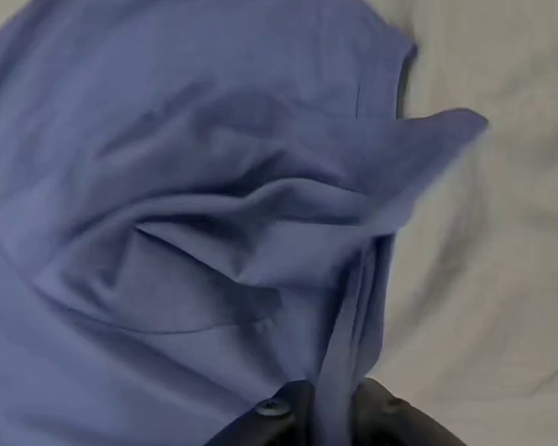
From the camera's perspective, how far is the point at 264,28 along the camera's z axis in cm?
19.7

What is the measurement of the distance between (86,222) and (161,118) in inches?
3.01

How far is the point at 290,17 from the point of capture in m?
0.196

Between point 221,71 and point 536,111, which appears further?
point 221,71

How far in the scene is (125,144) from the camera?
0.204 metres

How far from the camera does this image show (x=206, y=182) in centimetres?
19.3

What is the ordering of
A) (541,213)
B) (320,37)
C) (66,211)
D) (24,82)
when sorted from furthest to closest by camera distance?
(24,82), (66,211), (320,37), (541,213)

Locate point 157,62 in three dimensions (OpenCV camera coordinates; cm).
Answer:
(-7.7, -9.6, 20.8)

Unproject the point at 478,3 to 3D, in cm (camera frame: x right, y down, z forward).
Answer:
(12.0, -14.0, 18.2)

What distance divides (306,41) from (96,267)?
0.176 m

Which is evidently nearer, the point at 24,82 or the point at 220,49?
the point at 220,49

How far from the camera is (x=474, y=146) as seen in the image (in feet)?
0.552

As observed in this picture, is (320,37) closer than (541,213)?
No

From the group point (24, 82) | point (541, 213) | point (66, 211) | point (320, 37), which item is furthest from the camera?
point (24, 82)

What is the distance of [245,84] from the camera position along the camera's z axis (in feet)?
0.643

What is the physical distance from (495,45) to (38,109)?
0.990 feet

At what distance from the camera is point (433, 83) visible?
172 mm

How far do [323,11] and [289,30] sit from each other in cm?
2.4

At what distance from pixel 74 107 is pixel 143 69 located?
56 mm

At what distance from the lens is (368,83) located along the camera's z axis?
7.00 inches

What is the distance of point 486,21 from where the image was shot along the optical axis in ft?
0.581

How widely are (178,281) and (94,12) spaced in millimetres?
204

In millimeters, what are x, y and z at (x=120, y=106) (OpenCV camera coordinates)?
(-99, -70, 210)
